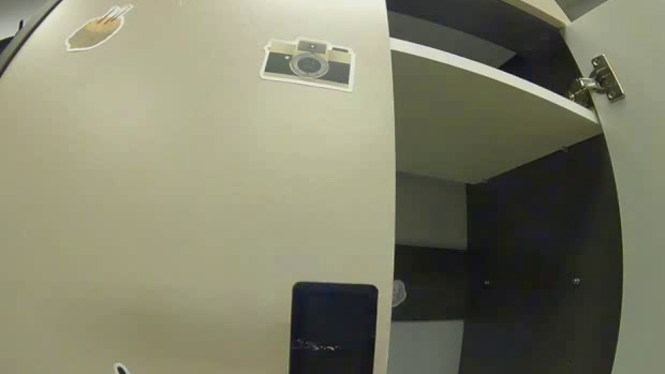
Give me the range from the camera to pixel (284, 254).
Maybe 14.7 cm.
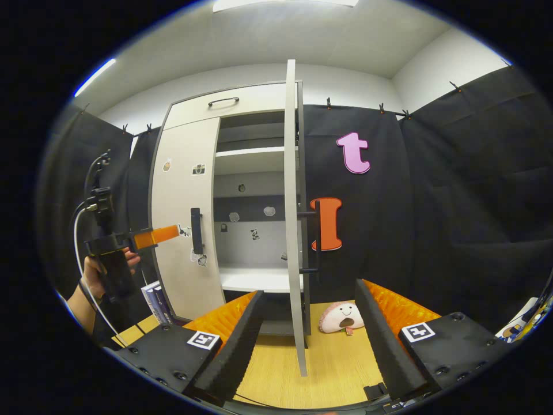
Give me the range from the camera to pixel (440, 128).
Maybe 54.4 cm.
